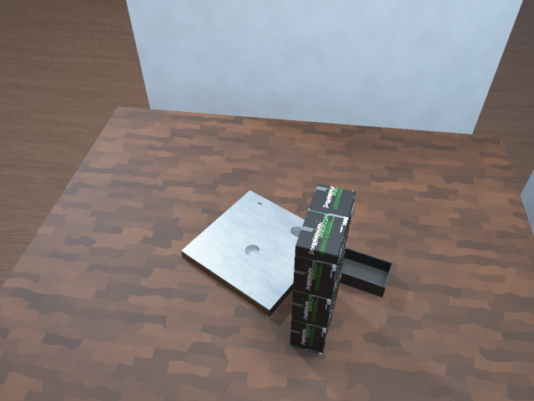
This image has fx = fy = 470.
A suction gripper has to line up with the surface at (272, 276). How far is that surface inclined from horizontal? 0 deg
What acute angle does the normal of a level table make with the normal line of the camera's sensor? 44 deg
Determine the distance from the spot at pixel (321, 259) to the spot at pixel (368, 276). 23.7 centimeters
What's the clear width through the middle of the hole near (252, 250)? 2.2 centimeters
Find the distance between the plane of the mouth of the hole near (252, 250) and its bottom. 0.7 centimeters
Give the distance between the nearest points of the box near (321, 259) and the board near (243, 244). 1.5 centimeters
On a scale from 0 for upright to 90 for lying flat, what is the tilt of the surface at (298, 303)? 0 deg
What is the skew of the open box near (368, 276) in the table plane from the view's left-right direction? 24 deg
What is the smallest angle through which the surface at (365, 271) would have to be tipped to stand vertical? 90 deg
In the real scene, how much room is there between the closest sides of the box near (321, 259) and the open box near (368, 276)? 2.2 centimeters
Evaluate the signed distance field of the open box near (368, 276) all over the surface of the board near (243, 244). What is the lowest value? 0.6 centimeters
